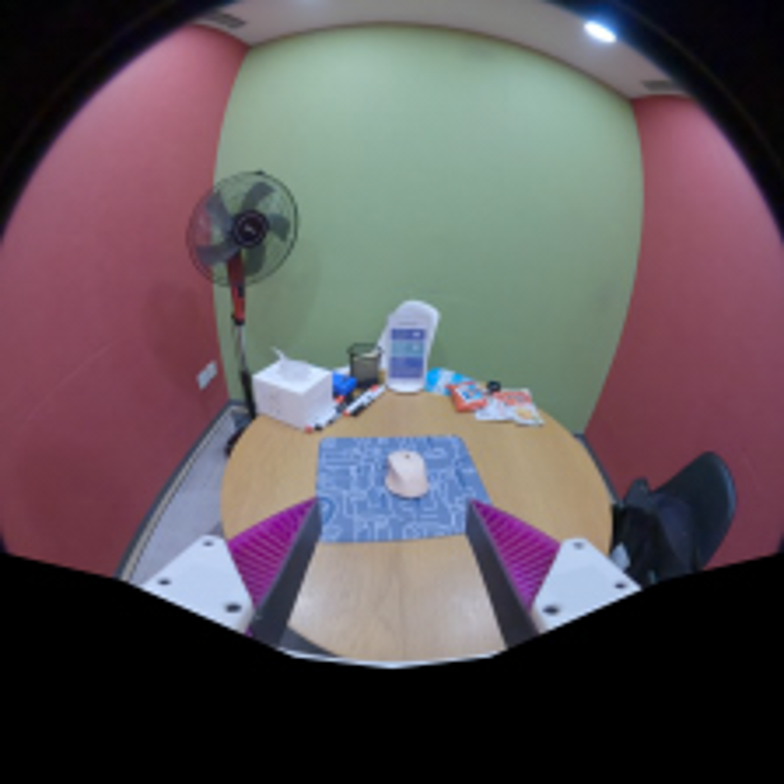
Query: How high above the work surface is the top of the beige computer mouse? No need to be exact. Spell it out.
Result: two inches
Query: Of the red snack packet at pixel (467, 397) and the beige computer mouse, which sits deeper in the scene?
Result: the red snack packet
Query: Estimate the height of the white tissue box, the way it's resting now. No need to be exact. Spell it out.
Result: four inches
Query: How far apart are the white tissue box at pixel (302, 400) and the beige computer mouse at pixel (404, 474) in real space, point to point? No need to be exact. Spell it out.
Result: ten inches
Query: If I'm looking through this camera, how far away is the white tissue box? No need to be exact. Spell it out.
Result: twenty-four inches
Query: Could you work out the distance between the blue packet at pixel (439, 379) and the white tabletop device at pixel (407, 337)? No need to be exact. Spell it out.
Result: seven inches
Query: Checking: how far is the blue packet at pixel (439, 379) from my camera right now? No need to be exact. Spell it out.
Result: thirty-five inches
